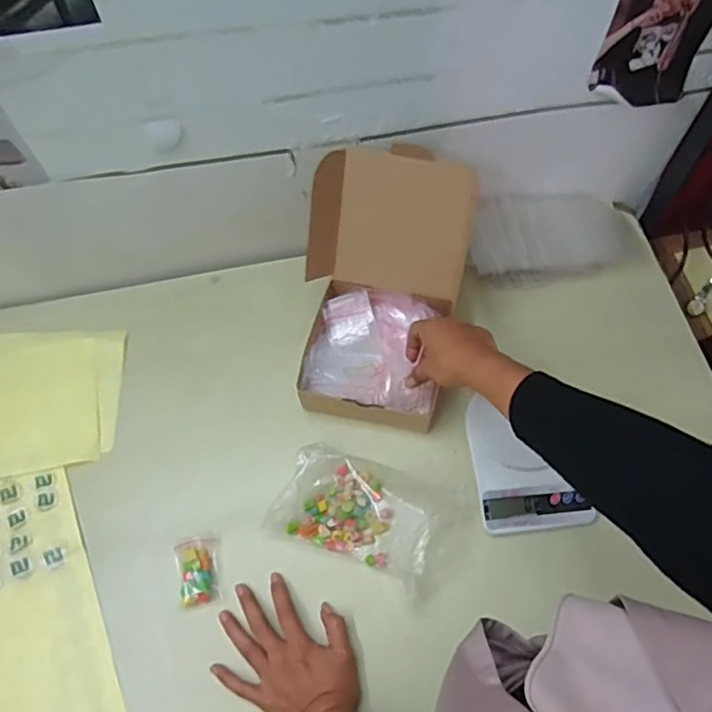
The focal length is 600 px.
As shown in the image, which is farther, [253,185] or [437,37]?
[253,185]

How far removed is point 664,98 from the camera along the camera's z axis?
26.79 inches

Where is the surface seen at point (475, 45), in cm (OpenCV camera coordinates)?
(11.8, -30.2, 59.5)

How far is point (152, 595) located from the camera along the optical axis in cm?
64.5

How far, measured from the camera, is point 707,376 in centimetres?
72.8

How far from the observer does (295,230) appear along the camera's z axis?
0.778 m

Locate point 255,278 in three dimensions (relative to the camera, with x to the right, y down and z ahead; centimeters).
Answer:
(-13.4, -10.4, 82.1)

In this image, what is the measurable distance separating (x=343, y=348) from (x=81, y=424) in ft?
1.085

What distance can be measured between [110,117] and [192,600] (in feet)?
1.636

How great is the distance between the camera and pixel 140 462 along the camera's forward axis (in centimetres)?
72.3

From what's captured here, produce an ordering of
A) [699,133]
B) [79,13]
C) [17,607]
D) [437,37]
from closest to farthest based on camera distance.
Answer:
[79,13], [437,37], [17,607], [699,133]

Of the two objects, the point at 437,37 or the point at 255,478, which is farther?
the point at 255,478

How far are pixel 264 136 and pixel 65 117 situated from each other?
7.44 inches

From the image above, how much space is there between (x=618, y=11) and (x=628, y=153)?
0.811ft

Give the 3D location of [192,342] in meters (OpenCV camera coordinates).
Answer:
(-0.213, -0.015, 0.794)

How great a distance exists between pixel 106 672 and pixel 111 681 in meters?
0.010

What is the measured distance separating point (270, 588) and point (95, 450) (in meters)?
0.273

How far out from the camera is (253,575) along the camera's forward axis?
0.649 m

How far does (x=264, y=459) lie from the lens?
0.718m

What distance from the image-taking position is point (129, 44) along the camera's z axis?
53.9 centimetres

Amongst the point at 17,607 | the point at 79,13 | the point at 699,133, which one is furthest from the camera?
the point at 699,133

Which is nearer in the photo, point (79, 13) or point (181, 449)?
point (79, 13)

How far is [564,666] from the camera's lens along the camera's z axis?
301 mm
